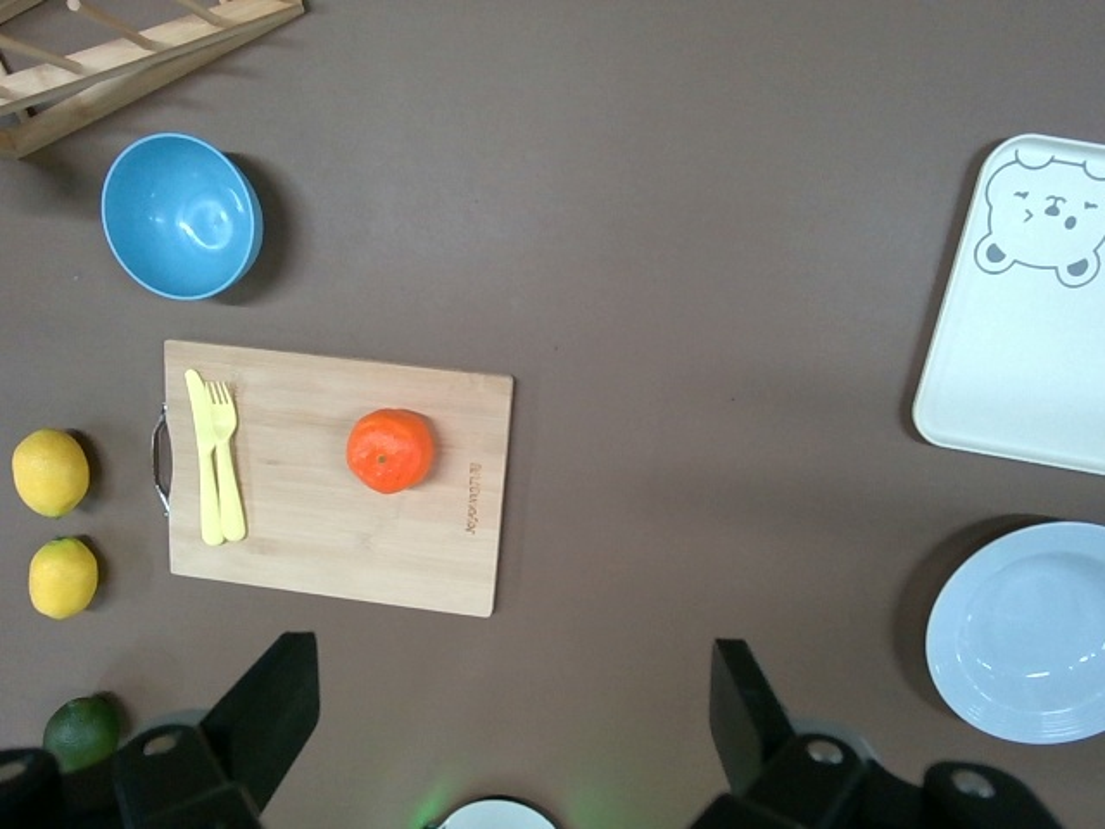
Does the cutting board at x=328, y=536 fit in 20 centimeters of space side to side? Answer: no
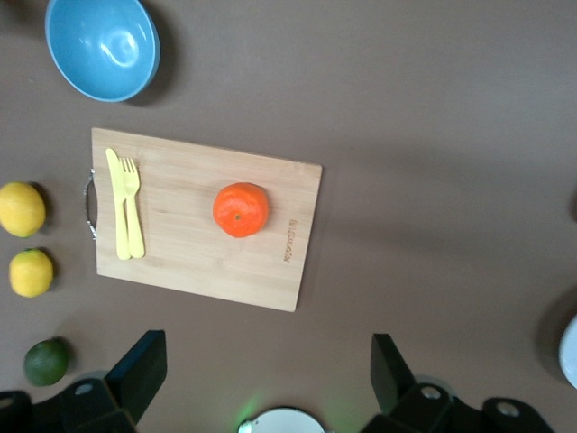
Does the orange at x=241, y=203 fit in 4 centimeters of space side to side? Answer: no
